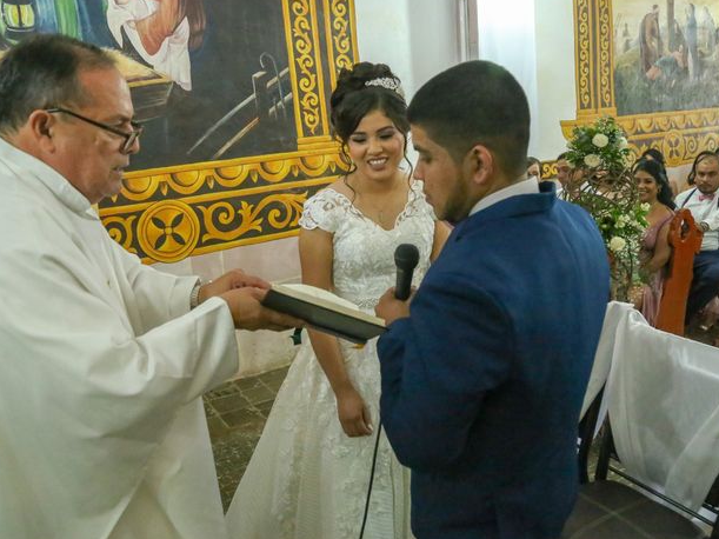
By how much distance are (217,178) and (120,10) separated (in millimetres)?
1258

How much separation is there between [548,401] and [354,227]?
1050mm

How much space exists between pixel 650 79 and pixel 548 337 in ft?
26.5

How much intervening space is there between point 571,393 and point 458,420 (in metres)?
0.27

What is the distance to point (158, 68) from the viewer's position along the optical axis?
3.97 m

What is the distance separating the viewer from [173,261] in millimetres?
4187

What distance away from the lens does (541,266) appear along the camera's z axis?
108 centimetres

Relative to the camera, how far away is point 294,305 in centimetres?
141

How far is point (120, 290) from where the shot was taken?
164cm

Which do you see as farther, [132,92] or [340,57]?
[340,57]

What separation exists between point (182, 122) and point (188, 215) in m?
0.66

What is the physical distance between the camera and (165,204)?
408 centimetres

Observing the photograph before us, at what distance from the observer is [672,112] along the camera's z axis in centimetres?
822

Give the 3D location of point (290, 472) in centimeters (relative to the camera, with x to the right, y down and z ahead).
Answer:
(-26, 77, 218)

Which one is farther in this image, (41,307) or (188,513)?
(188,513)

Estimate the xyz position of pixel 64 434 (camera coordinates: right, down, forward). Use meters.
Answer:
(-0.62, 0.34, 1.20)

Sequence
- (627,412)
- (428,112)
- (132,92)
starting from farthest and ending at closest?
(132,92)
(627,412)
(428,112)

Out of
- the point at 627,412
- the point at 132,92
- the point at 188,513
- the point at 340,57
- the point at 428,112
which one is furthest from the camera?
the point at 340,57

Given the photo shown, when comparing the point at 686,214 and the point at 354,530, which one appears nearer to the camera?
the point at 354,530

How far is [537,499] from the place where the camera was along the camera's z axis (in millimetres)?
1211

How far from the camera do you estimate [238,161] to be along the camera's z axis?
4342mm

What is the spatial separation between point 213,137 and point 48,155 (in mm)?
2950

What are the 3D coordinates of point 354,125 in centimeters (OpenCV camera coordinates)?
(-2, -51, 206)
